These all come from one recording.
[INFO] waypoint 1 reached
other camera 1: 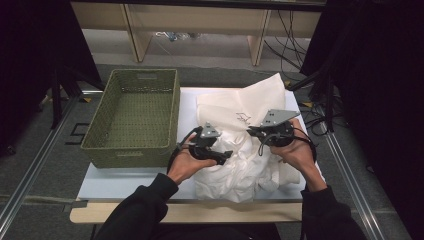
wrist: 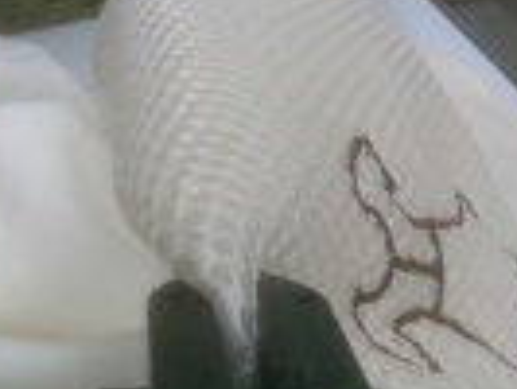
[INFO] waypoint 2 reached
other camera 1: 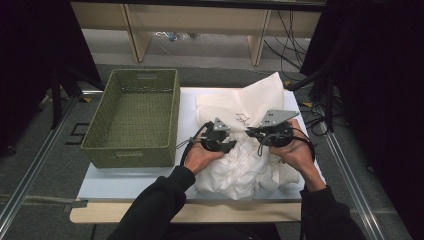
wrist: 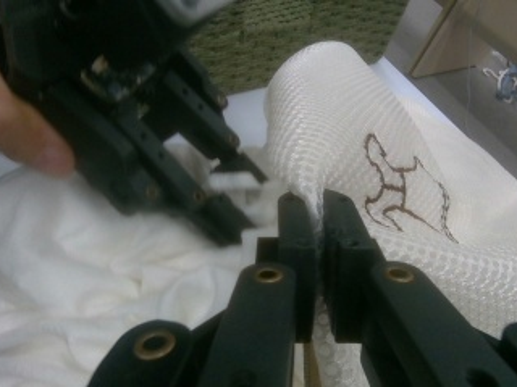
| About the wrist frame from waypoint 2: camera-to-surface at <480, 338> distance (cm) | 5.0 |
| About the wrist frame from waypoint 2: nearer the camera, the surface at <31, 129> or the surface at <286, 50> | surface at <31, 129> |
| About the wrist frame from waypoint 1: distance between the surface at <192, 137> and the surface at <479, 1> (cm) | 193.9 |
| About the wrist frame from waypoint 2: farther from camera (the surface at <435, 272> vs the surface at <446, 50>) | surface at <446, 50> |
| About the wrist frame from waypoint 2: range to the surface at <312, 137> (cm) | 12.5 |
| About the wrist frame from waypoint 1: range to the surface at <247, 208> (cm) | 13.2 |
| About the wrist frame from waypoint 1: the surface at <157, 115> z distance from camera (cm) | 13.5 |
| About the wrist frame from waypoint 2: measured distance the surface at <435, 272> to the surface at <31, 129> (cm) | 14.9 |
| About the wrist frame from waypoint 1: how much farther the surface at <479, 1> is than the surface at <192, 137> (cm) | 183.4 |
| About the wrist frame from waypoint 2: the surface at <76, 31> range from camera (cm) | 11.8 |
